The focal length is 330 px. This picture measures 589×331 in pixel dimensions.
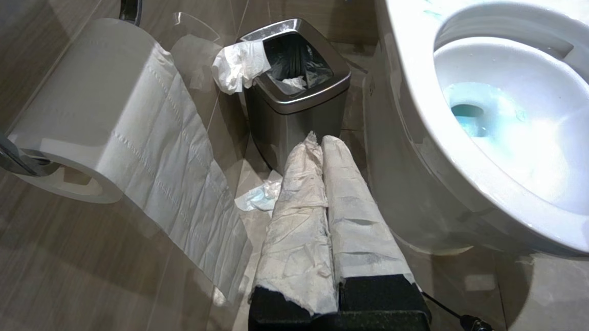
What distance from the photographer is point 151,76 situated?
0.716 feet

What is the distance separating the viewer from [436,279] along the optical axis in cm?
72.5

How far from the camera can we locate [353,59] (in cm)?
110.2

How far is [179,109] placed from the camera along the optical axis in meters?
0.256

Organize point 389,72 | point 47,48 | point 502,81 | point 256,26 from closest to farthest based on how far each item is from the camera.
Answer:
point 47,48, point 389,72, point 502,81, point 256,26

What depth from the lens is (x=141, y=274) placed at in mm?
408

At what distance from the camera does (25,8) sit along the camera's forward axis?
22.0 cm

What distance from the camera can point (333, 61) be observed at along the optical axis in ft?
2.181

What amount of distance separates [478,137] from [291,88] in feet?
1.248

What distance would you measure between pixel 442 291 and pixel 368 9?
81.0 cm

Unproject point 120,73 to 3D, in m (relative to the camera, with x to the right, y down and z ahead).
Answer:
(-0.107, -0.056, 0.202)

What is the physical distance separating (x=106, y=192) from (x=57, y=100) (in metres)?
0.059

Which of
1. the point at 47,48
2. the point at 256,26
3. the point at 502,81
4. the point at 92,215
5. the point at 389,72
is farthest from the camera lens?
the point at 256,26

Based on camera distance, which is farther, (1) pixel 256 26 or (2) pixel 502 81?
(1) pixel 256 26

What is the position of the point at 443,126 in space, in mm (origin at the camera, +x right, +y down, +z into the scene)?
(188, -49, 426)

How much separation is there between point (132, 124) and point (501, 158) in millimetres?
604

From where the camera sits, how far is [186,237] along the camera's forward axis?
311 mm

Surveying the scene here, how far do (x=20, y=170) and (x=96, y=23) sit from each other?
0.102m

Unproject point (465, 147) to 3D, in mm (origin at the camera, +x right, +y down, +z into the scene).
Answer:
(208, -22, 409)

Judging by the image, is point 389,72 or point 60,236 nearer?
point 60,236

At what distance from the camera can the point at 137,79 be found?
209 mm

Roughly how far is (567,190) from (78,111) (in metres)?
0.608

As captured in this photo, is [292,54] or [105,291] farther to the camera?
[292,54]
